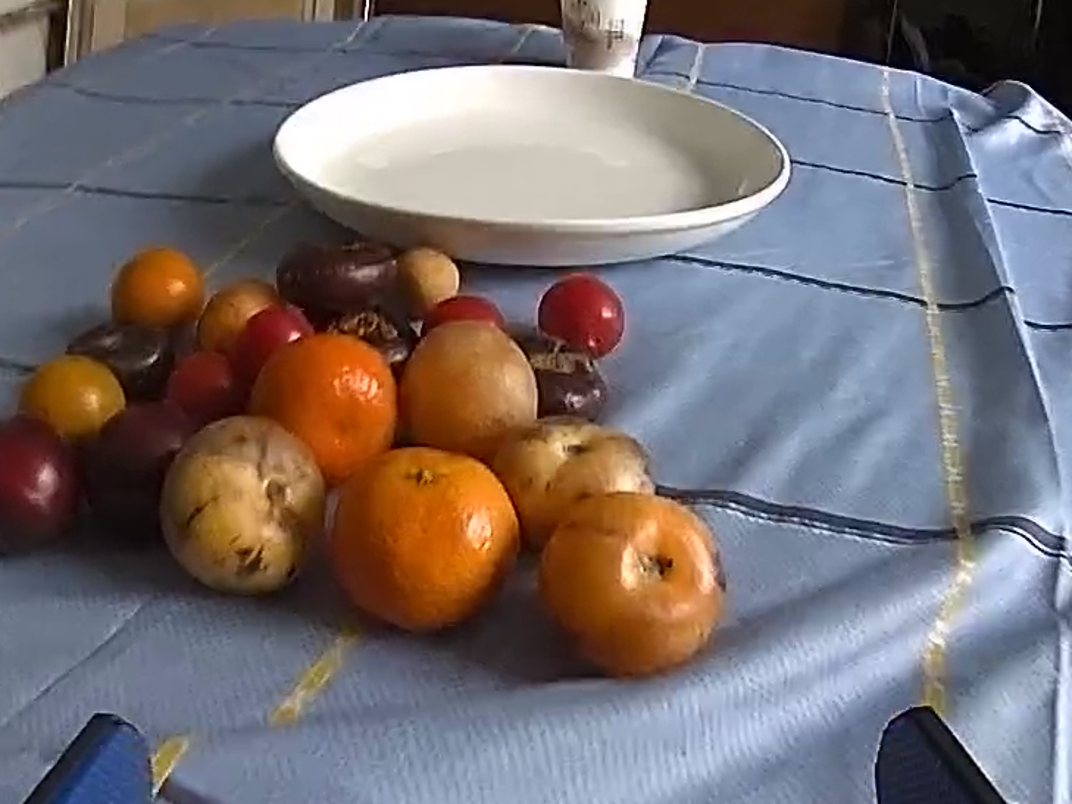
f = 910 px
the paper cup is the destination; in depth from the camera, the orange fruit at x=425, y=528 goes farther
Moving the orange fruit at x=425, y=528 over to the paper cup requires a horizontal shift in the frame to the right.
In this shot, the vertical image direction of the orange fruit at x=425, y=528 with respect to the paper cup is down.
